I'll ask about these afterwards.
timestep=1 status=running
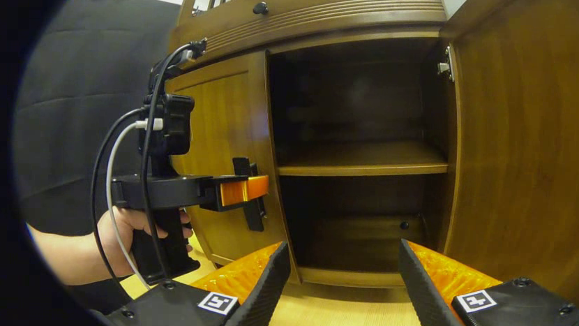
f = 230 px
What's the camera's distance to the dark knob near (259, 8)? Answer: roughly 274 millimeters
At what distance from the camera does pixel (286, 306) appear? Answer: roughly 448 millimeters
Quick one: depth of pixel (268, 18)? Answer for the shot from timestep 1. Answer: roughly 289 millimeters
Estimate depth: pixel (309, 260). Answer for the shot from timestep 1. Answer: roughly 484 millimeters
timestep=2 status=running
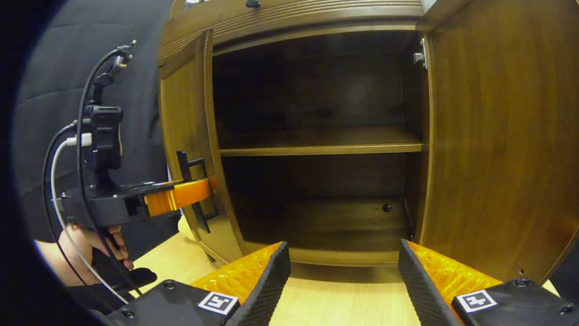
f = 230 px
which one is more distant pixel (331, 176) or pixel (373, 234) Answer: pixel (331, 176)
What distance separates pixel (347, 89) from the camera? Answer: roughly 599 millimeters
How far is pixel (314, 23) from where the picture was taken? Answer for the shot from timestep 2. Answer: roughly 282 millimeters
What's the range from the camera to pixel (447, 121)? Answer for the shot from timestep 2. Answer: roughly 208 millimeters
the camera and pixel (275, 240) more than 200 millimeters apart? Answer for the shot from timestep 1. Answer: yes
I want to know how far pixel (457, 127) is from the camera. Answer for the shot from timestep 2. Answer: roughly 179 millimeters
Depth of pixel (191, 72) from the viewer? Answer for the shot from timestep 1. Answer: roughly 381 millimeters
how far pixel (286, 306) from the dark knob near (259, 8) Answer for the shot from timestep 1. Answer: roughly 695 millimeters
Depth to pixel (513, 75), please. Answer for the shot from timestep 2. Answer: roughly 74 millimeters
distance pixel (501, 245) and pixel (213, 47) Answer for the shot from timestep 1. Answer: roughly 506 millimeters
